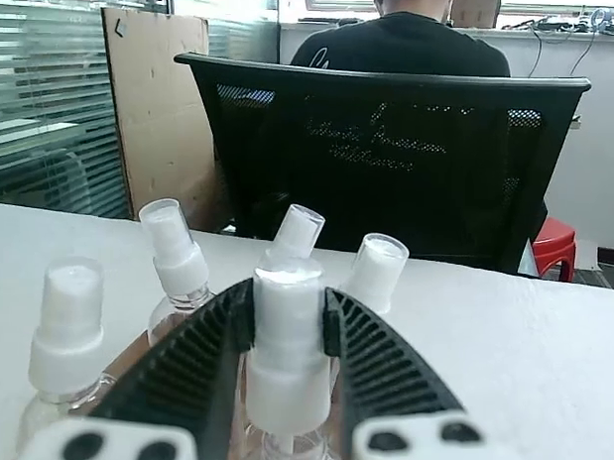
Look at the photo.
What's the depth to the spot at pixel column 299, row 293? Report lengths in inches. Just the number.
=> 4.9
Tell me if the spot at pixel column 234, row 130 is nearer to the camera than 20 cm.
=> No
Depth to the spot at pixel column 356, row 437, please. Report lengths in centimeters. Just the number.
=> 7.7
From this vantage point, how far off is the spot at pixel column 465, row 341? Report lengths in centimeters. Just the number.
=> 36.4
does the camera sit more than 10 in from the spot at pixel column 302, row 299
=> No
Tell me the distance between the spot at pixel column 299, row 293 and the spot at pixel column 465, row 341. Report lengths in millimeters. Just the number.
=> 281
